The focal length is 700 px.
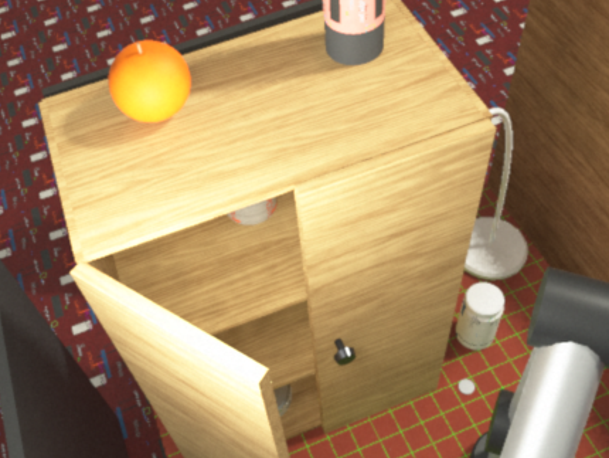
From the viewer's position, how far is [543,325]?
69.7 cm

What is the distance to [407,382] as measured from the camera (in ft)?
3.497

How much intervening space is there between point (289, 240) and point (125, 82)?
11.37 inches

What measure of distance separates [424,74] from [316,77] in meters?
0.106

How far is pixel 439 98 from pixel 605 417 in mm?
677

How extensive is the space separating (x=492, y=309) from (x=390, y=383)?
7.64 inches

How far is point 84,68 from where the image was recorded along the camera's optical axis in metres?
2.646

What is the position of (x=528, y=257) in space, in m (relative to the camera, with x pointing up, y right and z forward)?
(-0.050, 0.400, 1.276)

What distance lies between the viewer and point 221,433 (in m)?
0.721

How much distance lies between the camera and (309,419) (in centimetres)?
111.7

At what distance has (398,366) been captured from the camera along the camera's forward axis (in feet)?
3.301

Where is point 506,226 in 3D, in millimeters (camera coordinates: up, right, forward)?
(5, 366, 1296)

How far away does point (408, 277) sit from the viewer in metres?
0.812

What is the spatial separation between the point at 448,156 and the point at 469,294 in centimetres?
48.9

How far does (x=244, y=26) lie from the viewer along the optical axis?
1453mm

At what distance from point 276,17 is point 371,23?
0.831 m

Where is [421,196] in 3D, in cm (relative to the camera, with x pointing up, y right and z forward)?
(3.2, 11.4, 69.3)

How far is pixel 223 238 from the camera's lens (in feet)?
2.763
